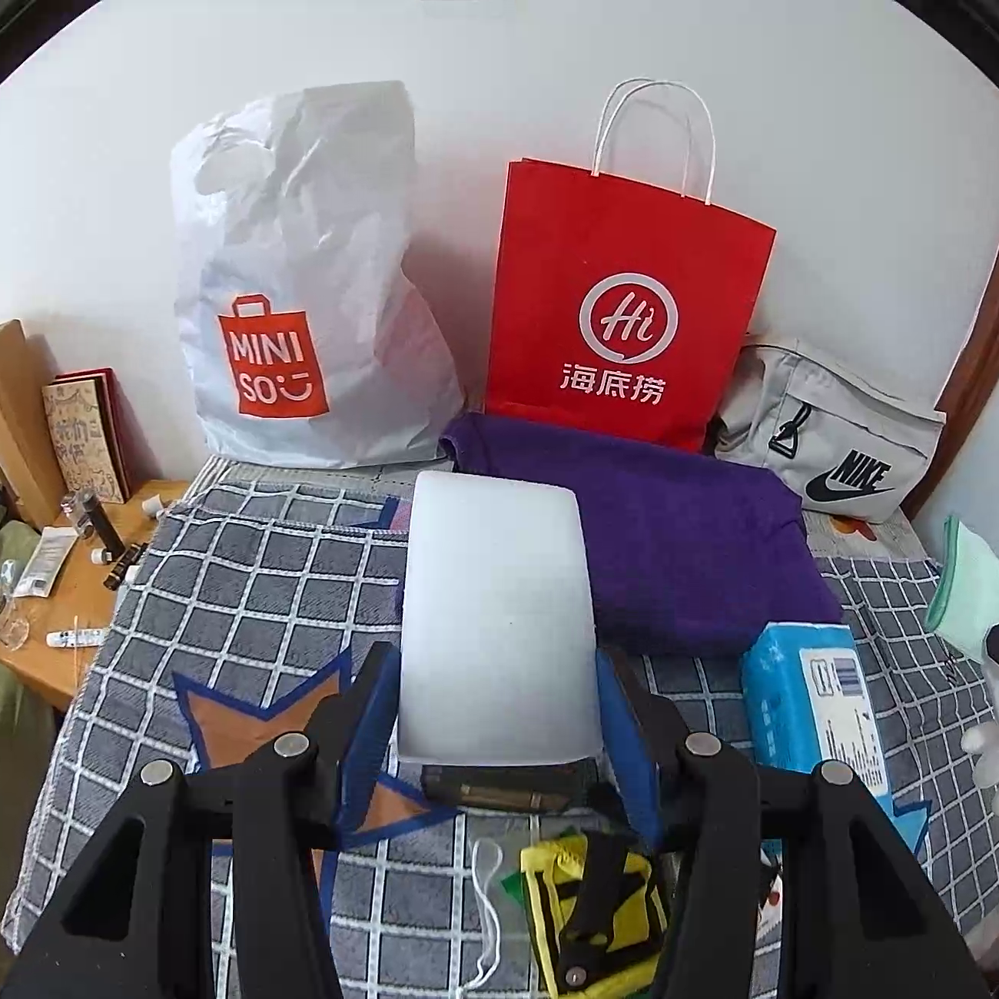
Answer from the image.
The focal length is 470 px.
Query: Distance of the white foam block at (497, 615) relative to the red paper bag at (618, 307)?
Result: roughly 334 millimetres
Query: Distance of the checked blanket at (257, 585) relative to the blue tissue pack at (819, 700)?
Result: roughly 409 millimetres
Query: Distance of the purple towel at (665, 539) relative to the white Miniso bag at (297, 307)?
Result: roughly 350 millimetres
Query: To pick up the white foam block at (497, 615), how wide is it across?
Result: 48 millimetres or so.
